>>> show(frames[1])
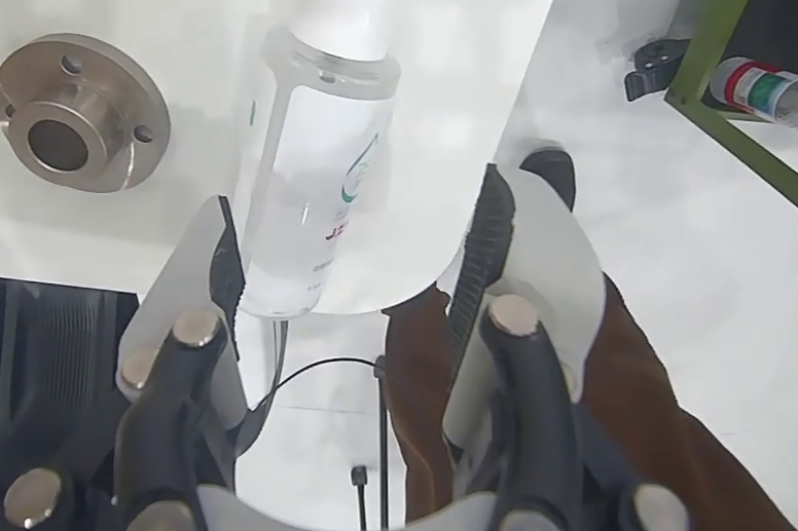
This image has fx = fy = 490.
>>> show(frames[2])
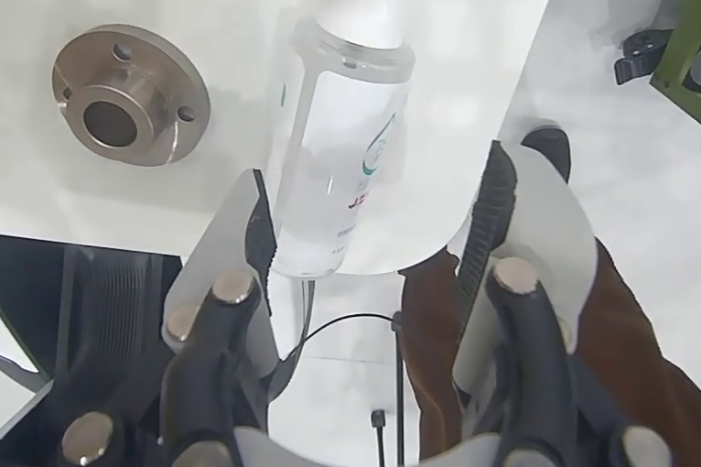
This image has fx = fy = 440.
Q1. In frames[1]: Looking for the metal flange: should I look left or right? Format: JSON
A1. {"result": "left"}

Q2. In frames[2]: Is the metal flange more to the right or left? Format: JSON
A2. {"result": "left"}

